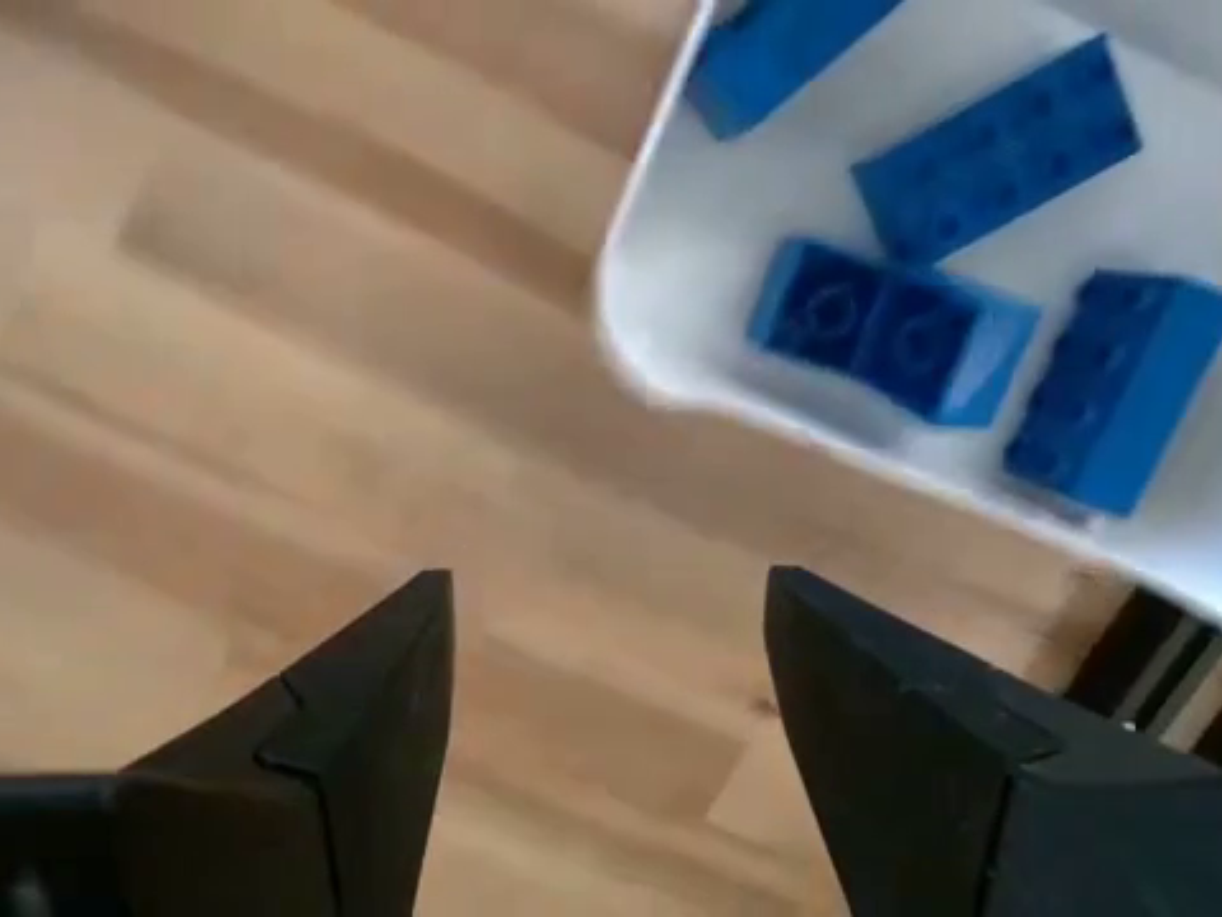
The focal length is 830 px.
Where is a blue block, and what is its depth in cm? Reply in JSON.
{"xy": [1014, 151], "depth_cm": 21.5}
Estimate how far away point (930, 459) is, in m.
0.26
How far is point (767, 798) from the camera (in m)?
0.28
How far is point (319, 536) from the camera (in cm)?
25.5
